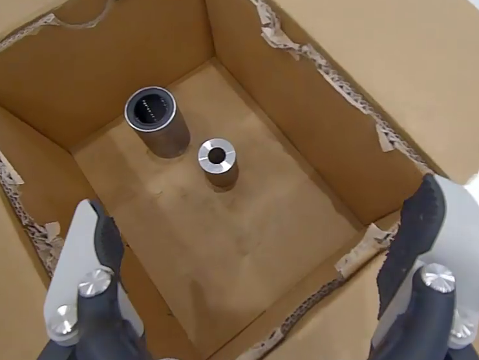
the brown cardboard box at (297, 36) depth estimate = 23.7 cm
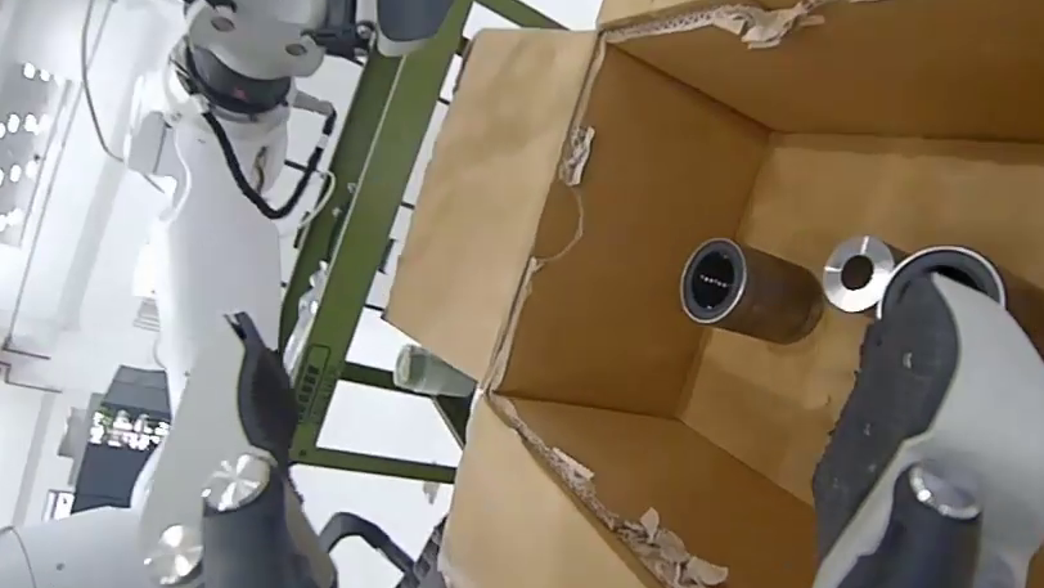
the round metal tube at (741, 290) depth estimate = 33.1 cm
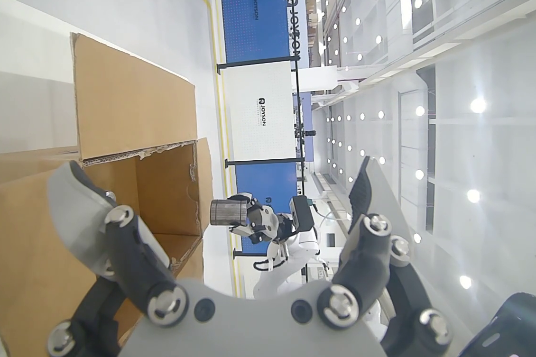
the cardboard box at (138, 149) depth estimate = 28.1 cm
